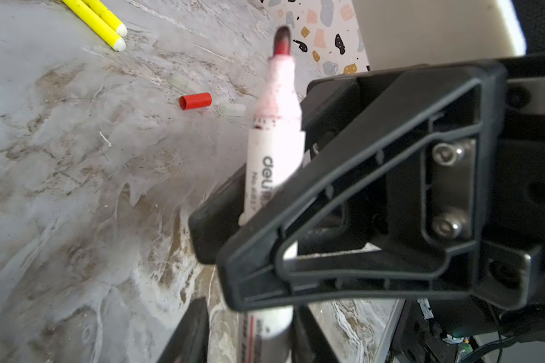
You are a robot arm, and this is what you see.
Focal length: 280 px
Question: When painting this scene from back to front, would the red pen cap located at (195, 100) be painted before the white-barrelled pen located at (273, 138)?
Answer: Yes

Question: Coming at the red pen cap located at (195, 100) from the side nearest the gripper: is that from the right or left in the image?
Answer: Right

